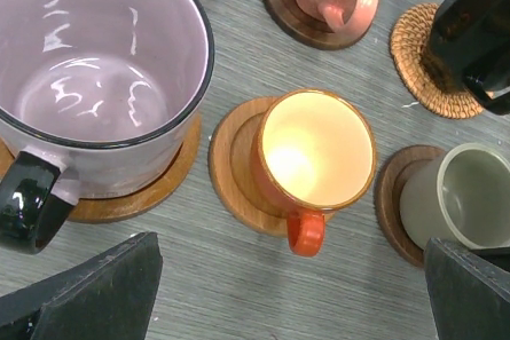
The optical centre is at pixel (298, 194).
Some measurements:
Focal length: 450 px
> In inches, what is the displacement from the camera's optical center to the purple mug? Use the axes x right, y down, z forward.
-4.1, -2.9, 8.5
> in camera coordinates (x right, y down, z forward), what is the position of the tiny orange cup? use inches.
0.3, -0.8, 8.9
